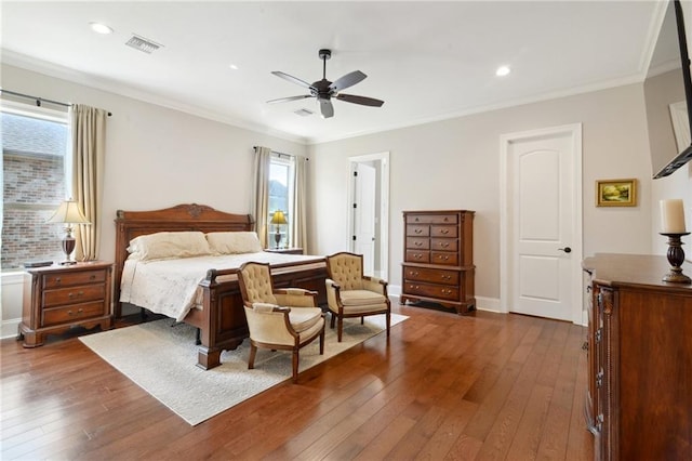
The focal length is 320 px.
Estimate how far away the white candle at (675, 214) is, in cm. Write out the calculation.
Edge pixels: (673, 198), (673, 233)
Physical size ≈ 17.0 cm
Apparent size = 233 − 198 = 35 px
Distance from the camera = focal length × physical size / apparent size = 320 × 17.0 / 35 = 155.4 cm
